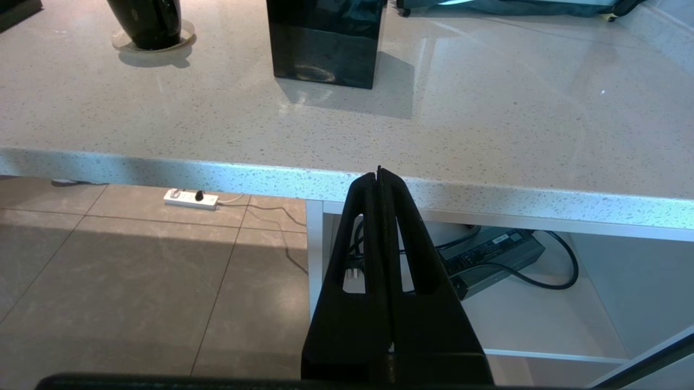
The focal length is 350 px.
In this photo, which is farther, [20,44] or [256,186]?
[20,44]

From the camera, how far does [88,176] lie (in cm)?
32.2

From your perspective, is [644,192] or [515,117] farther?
[515,117]

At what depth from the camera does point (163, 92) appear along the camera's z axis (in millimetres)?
392

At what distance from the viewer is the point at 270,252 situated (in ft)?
3.772

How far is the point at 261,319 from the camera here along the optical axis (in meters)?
0.998

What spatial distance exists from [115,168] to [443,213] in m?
0.305

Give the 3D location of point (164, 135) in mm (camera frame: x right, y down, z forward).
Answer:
(-181, -58, 335)

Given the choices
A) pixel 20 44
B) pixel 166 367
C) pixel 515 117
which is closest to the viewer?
pixel 515 117

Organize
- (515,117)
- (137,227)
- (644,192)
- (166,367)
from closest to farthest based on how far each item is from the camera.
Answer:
(644,192), (515,117), (166,367), (137,227)

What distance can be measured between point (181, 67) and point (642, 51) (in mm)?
675

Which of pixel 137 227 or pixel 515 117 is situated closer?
pixel 515 117

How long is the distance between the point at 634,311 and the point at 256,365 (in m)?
0.828

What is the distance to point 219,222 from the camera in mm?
1222

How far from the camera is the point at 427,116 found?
376 millimetres

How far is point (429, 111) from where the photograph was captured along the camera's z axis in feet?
1.258

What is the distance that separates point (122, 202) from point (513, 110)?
135.3 centimetres

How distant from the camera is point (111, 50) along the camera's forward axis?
46.4 cm

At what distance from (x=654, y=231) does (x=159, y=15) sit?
2.010 ft

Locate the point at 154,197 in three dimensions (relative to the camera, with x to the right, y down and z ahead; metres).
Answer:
(-0.731, 0.006, 1.288)

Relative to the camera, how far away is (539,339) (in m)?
0.544

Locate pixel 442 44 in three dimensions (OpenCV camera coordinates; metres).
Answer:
(0.135, -0.223, 0.512)

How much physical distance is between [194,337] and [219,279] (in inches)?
7.02
